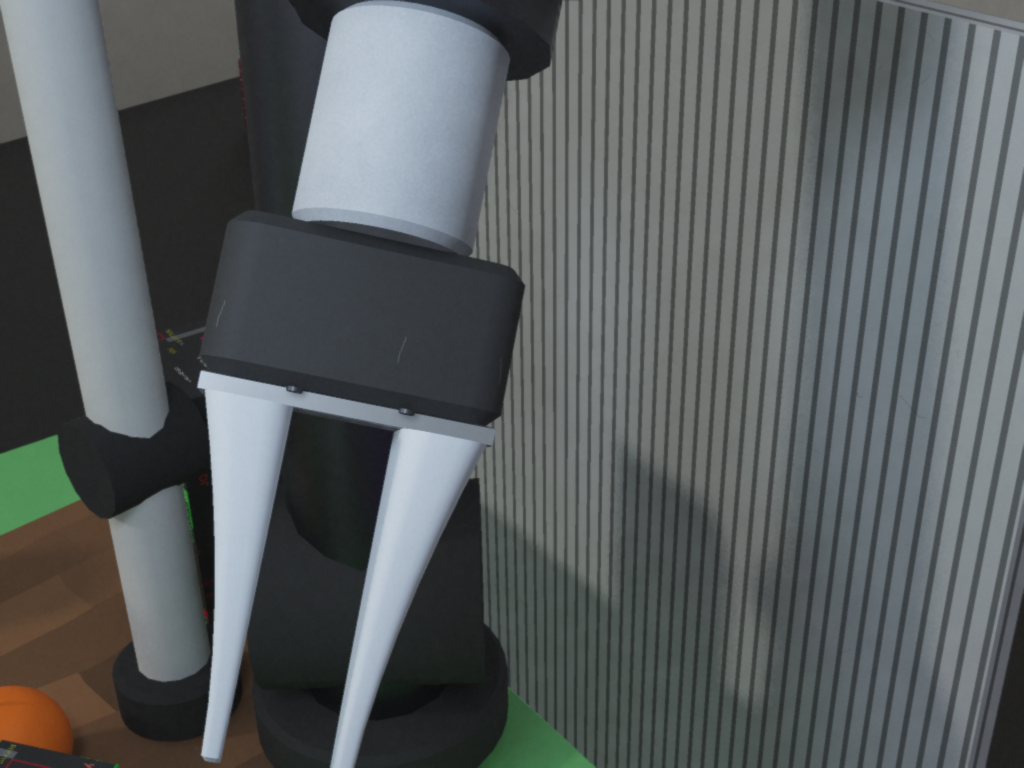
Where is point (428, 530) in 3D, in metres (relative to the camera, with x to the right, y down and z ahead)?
(-0.025, 0.043, 0.398)

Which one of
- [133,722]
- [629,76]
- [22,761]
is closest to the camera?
[22,761]

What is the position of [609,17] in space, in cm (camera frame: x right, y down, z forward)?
(6.1, -23.0, 85.0)

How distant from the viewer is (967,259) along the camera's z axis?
0.685 metres

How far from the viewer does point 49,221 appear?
2.037ft

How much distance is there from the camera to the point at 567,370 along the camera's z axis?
101.4 cm

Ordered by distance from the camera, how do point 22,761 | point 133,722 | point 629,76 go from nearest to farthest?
point 22,761 → point 133,722 → point 629,76

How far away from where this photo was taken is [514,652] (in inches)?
48.44

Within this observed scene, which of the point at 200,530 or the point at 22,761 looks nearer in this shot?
the point at 22,761

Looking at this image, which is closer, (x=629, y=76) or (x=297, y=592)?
(x=297, y=592)

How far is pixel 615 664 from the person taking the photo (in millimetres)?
1092

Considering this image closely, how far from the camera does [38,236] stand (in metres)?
3.562

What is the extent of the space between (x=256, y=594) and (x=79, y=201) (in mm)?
208

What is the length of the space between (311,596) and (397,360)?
298 millimetres

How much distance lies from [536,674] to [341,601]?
1.864 feet

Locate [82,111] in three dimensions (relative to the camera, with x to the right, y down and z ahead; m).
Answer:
(-0.188, -0.119, 0.592)

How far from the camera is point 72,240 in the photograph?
618 millimetres

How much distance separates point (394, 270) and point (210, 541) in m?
0.439

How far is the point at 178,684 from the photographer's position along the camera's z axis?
747 mm

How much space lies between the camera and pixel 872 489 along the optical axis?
0.792 metres

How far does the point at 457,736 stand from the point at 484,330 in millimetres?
363

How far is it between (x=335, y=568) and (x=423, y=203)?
0.320 meters
